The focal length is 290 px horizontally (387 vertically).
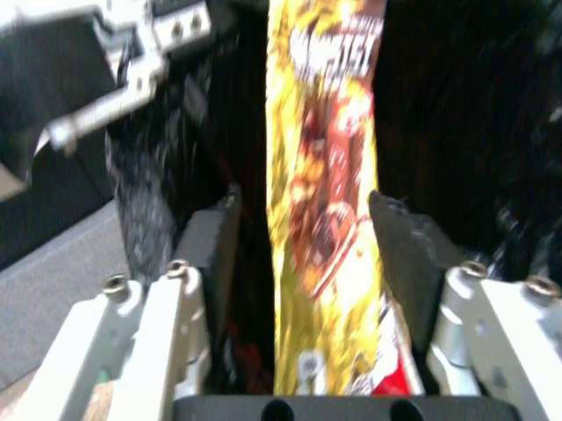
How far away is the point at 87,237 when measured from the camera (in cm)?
54.5

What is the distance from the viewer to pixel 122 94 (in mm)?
131

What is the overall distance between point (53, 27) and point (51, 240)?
0.550m

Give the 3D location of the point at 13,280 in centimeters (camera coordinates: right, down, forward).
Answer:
(-49.0, 9.5, 51.9)

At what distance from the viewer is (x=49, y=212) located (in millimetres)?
518

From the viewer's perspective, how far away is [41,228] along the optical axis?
0.521 metres

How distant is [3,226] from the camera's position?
1.620 feet

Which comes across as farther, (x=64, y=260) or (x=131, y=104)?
(x=64, y=260)

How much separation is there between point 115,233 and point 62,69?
1.709 ft

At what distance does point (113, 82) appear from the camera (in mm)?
129

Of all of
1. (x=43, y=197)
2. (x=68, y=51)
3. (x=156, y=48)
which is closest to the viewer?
(x=68, y=51)

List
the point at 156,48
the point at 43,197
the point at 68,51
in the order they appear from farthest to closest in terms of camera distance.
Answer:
the point at 43,197 → the point at 156,48 → the point at 68,51

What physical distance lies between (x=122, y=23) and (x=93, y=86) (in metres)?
0.027

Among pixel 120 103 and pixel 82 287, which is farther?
pixel 82 287

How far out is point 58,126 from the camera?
11.3 centimetres

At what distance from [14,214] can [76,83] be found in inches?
21.33

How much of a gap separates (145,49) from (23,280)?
58.6 cm

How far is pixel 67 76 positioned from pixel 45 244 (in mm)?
552

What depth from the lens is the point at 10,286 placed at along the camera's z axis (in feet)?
1.705

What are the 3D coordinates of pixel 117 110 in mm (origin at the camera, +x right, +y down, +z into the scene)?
(-75, -35, 130)

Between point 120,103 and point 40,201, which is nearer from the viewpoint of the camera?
point 120,103

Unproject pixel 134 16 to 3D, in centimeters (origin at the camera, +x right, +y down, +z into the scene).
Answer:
(-6.9, -6.9, 13.3)

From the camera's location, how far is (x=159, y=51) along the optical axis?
0.468ft
